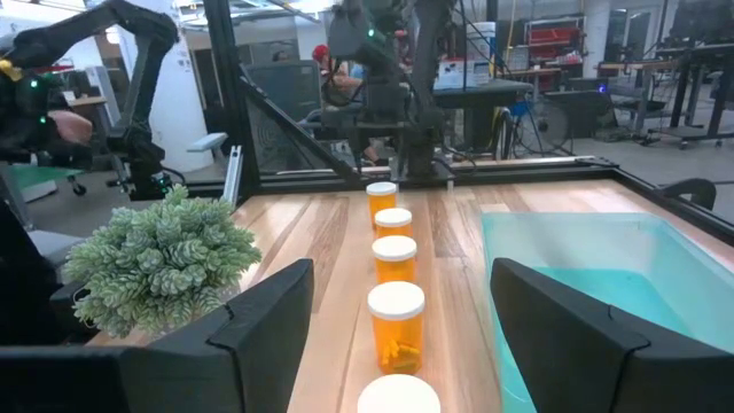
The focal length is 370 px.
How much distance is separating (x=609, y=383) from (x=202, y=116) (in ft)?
12.99

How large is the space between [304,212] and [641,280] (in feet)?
1.65

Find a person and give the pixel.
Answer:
[327,62]

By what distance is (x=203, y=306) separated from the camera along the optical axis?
0.31m

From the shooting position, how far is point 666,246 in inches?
14.62

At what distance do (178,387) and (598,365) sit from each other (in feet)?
0.21

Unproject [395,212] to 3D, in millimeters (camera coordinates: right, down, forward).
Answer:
(35, 6, 466)

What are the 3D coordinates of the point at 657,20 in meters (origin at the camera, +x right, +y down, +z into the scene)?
(2.669, -1.727, 3.383)

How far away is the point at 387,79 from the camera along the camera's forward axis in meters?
0.54

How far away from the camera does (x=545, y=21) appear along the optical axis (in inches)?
135.18

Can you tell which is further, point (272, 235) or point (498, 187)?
point (498, 187)

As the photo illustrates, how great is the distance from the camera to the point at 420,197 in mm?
697

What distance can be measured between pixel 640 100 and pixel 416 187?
3.97 metres

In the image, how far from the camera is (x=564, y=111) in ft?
10.79

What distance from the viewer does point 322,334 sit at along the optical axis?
369 millimetres

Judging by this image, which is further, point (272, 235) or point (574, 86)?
point (574, 86)

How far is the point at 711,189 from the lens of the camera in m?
0.57

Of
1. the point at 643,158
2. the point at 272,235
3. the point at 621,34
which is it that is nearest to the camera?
the point at 272,235
